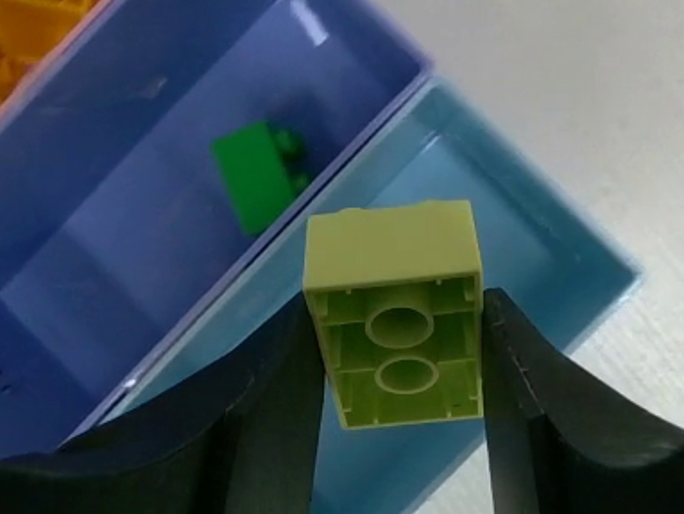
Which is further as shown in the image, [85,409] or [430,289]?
[85,409]

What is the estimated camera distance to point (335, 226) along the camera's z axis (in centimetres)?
13.4

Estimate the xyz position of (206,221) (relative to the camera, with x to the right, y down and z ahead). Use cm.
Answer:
(-4.7, -1.3, 25.8)

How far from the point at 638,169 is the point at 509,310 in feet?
0.453

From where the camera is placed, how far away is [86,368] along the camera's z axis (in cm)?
26.8

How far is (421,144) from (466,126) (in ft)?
0.139

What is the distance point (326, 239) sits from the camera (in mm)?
132

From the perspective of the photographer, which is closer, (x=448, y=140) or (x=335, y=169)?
(x=335, y=169)

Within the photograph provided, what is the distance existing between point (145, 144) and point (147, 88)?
0.104 ft

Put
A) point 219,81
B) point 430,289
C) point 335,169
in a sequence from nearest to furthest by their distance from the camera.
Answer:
point 430,289 → point 335,169 → point 219,81

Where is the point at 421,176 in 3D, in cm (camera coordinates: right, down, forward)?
(2.8, -2.8, 24.3)

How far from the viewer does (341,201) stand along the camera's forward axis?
0.657 ft

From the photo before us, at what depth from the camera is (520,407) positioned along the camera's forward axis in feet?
0.277

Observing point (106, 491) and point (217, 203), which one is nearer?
point (106, 491)

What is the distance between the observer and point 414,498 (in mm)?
182

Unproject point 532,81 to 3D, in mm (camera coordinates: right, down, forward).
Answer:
(67, -62, 239)

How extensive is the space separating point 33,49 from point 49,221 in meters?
0.058

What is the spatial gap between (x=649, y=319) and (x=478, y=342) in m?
0.154

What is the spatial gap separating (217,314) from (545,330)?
94 mm

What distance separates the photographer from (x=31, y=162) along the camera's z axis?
21.9cm

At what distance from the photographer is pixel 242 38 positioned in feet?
0.826

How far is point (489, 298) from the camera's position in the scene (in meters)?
0.134

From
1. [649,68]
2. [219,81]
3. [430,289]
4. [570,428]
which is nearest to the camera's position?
[570,428]
